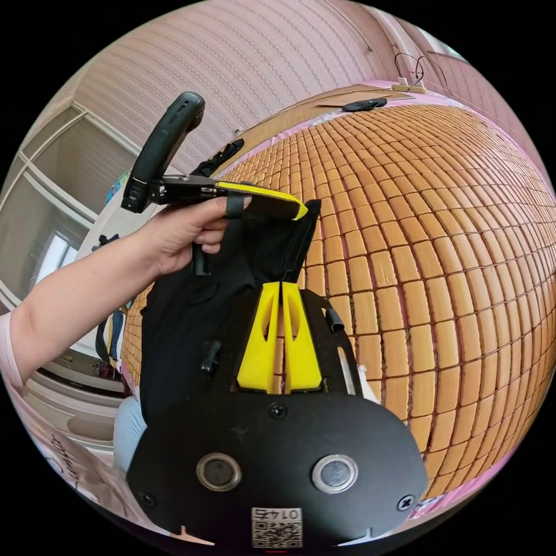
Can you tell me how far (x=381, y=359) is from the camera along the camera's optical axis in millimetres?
112

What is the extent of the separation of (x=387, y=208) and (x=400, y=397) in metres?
0.202

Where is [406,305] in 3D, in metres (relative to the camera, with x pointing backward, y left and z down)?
(-0.117, -0.114, 0.021)

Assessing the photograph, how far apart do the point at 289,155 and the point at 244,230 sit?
0.271 meters

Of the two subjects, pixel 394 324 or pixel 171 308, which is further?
pixel 171 308

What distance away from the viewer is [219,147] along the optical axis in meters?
1.214

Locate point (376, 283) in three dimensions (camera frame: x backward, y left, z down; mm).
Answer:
(-140, -94, 1)

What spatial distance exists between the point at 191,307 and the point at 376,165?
0.413 metres

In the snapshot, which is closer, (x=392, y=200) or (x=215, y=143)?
(x=392, y=200)

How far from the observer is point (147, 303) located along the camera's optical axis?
0.456m

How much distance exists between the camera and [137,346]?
42.2 cm

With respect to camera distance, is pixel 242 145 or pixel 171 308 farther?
pixel 242 145

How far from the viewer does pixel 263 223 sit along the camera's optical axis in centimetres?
26.3

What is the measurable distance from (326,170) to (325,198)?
8.4 centimetres

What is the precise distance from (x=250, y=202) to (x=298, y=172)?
20.6 centimetres

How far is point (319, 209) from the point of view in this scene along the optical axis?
21.9cm

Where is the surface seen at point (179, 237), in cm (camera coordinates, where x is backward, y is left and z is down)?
(-14.9, 10.5, -4.7)

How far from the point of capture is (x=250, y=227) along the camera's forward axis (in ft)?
0.921

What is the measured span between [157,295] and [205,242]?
1.256 ft

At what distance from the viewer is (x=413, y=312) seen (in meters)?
0.111

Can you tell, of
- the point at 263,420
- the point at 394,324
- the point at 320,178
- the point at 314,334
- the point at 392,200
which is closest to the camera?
the point at 263,420

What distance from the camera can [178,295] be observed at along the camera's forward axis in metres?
0.337

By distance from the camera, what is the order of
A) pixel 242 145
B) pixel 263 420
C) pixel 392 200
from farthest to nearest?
pixel 242 145 → pixel 392 200 → pixel 263 420
